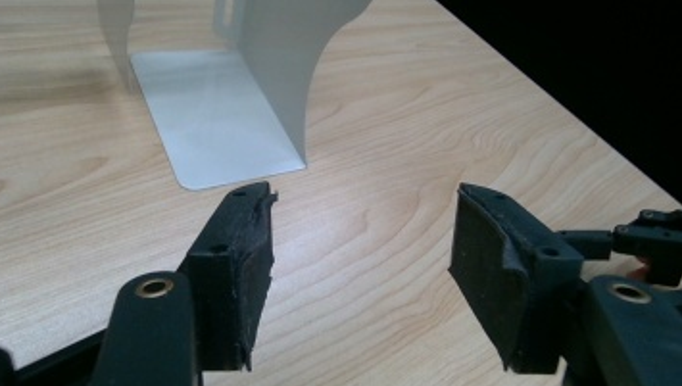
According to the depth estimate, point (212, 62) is 32.4 cm from the camera.
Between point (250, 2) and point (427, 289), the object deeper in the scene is point (250, 2).
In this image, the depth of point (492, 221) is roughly 8.6 cm.
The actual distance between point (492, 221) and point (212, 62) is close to 29.3 cm.
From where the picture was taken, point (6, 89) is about 24.5 cm away.
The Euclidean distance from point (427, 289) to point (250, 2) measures 23.9 cm.
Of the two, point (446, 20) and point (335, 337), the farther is point (446, 20).
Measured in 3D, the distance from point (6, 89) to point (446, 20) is 46.8 cm.
